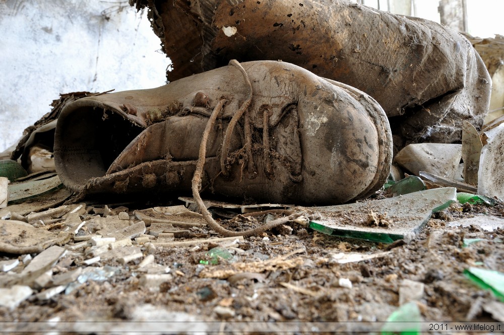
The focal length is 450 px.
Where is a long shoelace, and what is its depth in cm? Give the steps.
Pixel: (225, 156)
Endpoints: (232, 59), (235, 235)
Size in the image = √((235 − 232)² + (235 − 59)²) = 176 px
Physical size ≈ 13.6 cm
Depth = focal length × physical size / size in the image = 450 × 13.6 / 176 = 34.8 cm
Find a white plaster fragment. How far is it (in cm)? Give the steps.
Pixel: (154, 280)
Endpoints: (138, 283), (173, 277)
Size in the image = √((173 − 138)² + (283 − 277)²) = 36 px
Physical size ≈ 1.8 cm
Depth = focal length × physical size / size in the image = 450 × 1.8 / 36 = 22.5 cm
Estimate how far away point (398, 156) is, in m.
0.52
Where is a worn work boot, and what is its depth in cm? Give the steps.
Pixel: (243, 138)
Endpoints: (57, 138), (389, 136)
Size in the image = √((389 − 57)² + (138 − 136)²) = 332 px
Physical size ≈ 27.2 cm
Depth = focal length × physical size / size in the image = 450 × 27.2 / 332 = 36.9 cm
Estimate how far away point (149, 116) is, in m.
0.38
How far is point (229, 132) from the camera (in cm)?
35.7
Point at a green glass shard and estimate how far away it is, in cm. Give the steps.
Pixel: (383, 216)
Endpoints: (309, 227), (455, 201)
Size in the image = √((455 − 309)² + (227 − 201)²) = 148 px
Physical size ≈ 10.4 cm
Depth = focal length × physical size / size in the image = 450 × 10.4 / 148 = 31.6 cm
